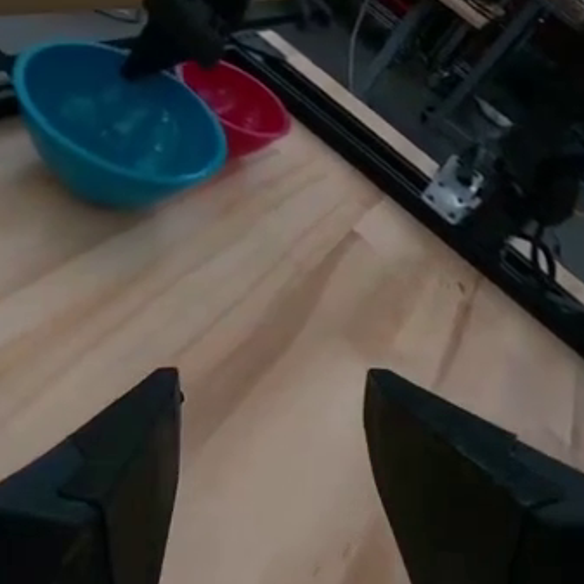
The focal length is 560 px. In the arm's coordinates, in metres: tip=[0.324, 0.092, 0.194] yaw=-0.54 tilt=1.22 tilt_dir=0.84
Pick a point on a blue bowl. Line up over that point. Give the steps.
Blue bowl: at (116, 123)
Where the gripper would land: below the image
Gap right in the image: about -0.042 m
Gap up in the image: about 0.356 m
Image right, in the arm's axes = (cos(yaw), sin(yaw)) = (cos(-0.54), sin(-0.54)) = (0.858, -0.514)
Image up, in the arm's axes = (-sin(yaw), cos(yaw)) = (0.514, 0.858)
Move = gap right * image right + gap up * image up = -0.042 * (0.858, -0.514) + 0.356 * (0.514, 0.858) = (0.147, 0.327) m
Goal = tip + move = (0.324, 0.092) + (0.147, 0.327) = (0.471, 0.419) m
Distance to move = sqrt(0.147^2 + 0.327^2) = 0.359 m
Lined up already (within 0.02 m)? 0.359 >= 0.02, so no
